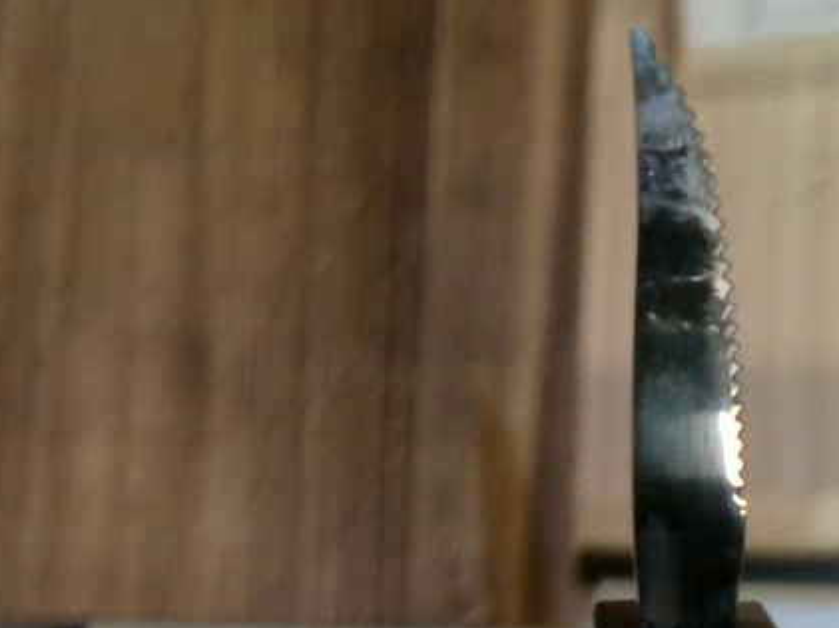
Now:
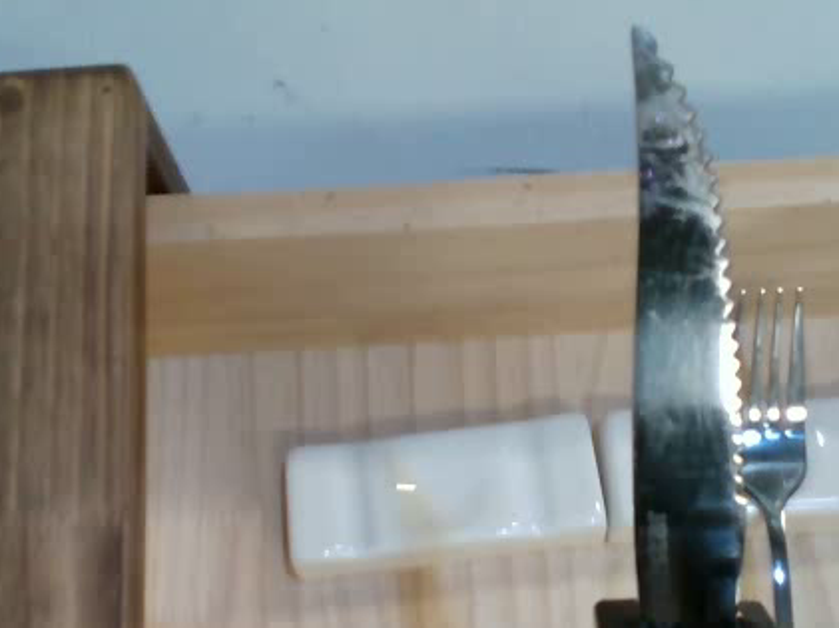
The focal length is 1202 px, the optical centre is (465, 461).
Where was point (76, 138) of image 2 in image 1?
out of view
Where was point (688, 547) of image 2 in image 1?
moved
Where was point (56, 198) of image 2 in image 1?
out of view
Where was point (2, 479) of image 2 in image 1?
out of view
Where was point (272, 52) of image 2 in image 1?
out of view
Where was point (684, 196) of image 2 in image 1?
moved
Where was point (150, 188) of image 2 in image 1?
out of view
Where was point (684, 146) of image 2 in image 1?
moved
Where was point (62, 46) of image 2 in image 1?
out of view
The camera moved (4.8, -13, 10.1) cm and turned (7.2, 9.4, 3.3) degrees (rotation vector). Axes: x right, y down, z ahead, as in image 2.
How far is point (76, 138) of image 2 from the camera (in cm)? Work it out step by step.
Match in image 1: out of view, so can't triangulate
Estimated depth ≈ 33.6 cm
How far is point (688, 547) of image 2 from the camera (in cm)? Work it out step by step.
Match in image 1: it moved, so can't triangulate
Estimated depth ≈ 16.7 cm
